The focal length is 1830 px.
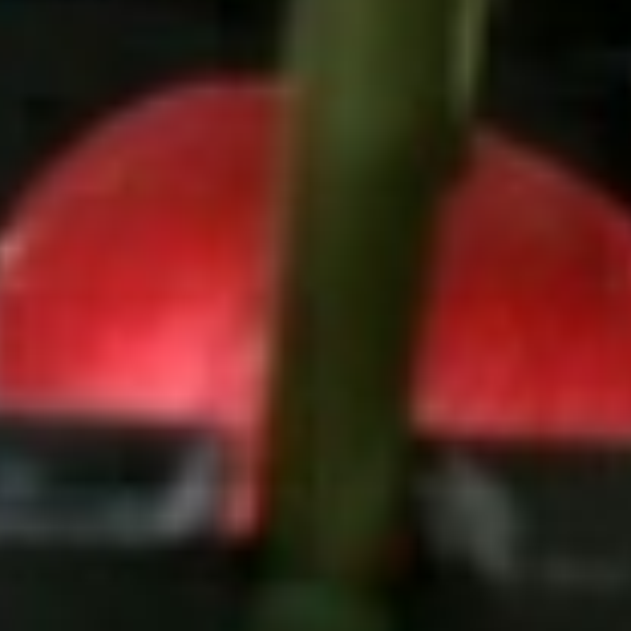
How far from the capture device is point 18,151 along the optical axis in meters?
1.04

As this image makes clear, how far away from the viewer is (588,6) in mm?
1822

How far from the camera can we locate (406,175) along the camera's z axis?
0.07 metres

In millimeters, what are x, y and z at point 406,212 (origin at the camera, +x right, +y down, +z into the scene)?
(3, -4, 71)

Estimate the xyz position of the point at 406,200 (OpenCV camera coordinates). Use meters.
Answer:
(0.003, -0.004, 0.070)

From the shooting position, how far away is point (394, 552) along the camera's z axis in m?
0.08

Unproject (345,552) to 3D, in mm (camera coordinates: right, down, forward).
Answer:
(1, 10, 75)

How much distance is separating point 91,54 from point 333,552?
3.333 feet

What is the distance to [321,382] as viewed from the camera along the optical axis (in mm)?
73

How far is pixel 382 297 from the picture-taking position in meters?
0.07

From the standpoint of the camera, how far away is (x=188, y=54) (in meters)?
1.08

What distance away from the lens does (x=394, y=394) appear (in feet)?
0.24

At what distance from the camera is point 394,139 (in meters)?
0.07
